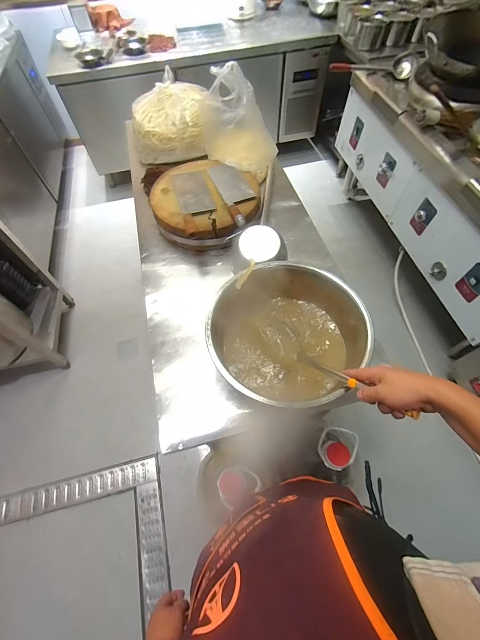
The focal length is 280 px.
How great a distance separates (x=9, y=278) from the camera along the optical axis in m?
1.52

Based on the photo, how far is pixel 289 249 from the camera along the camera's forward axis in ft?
3.05

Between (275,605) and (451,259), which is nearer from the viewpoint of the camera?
(275,605)

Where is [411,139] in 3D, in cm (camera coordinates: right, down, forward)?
(78.6, -82.3, 130.2)

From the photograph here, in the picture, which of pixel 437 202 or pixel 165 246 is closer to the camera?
pixel 165 246

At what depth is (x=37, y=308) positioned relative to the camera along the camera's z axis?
1567mm

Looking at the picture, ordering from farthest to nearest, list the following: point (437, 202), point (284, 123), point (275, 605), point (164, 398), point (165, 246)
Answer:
point (284, 123)
point (437, 202)
point (165, 246)
point (164, 398)
point (275, 605)

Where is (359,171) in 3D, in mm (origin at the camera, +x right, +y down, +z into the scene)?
(725, -904, 1729)

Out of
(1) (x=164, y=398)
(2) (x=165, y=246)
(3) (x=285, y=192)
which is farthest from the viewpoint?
(3) (x=285, y=192)

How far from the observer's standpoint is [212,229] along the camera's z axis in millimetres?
872

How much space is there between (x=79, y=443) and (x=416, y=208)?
2.06 metres

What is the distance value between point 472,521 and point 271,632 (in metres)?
1.24

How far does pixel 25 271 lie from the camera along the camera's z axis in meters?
1.58

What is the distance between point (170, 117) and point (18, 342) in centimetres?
124.2

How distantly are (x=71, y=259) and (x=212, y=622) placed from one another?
2313 millimetres

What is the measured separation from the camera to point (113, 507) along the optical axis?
1293 millimetres

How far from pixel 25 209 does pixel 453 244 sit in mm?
2224

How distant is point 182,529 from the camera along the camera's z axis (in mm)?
1217

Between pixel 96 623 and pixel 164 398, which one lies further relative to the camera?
pixel 96 623

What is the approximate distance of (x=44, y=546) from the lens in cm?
127.1

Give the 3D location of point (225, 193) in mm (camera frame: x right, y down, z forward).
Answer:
(-47, -421, 949)

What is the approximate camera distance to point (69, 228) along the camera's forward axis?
2284 mm

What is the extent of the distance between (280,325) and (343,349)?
0.527 ft
